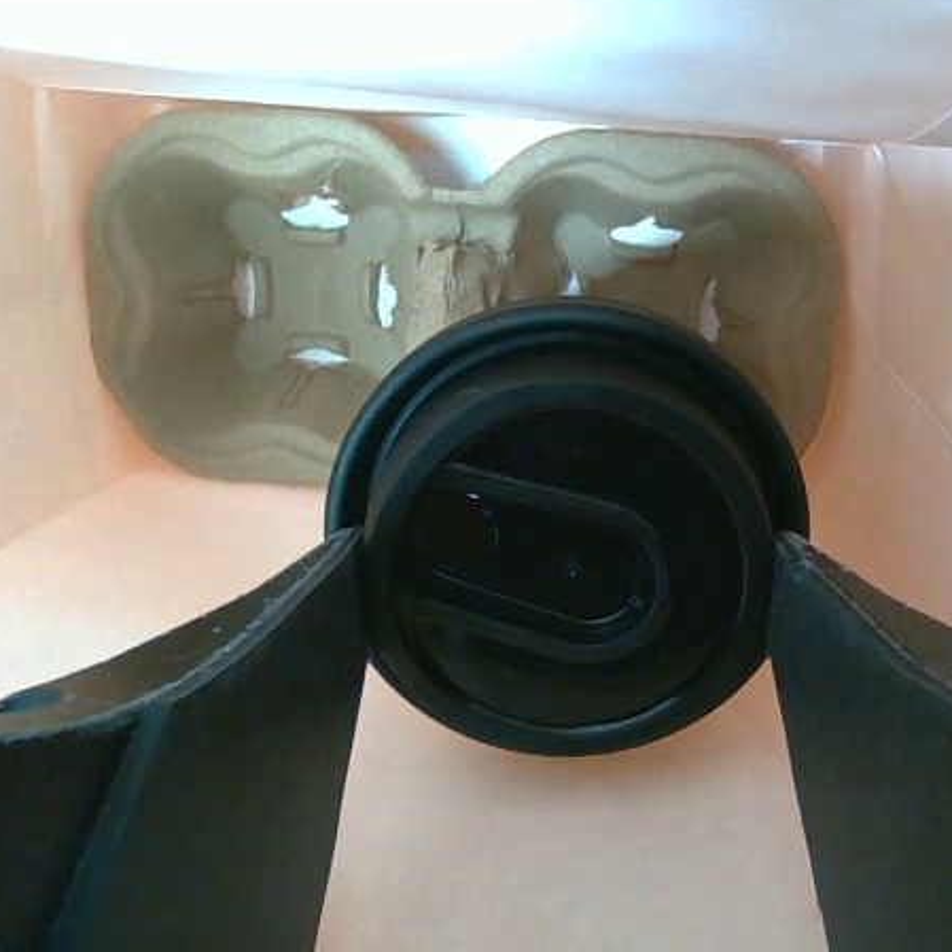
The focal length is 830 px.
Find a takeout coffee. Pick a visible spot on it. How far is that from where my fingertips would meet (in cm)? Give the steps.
Where the fingertips would meet: pixel (570, 542), depth: about 14.9 cm
Takeout coffee: pixel (569, 412), depth: about 14.4 cm
Forward = object depth - fingertip depth = 14.4 - 14.9 = -0.5 cm
Right of the fingertips: about 0.0 cm
Down from the fingertips: about -2.3 cm
Distance = sqrt(forward^2 + right^2 + down^2) = sqrt((-0.5)^2 + 0.0^2 + (-2.3)^2) = 2.4 cm
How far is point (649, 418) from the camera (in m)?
0.139
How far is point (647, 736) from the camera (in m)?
0.156
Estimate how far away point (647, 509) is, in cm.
14.7
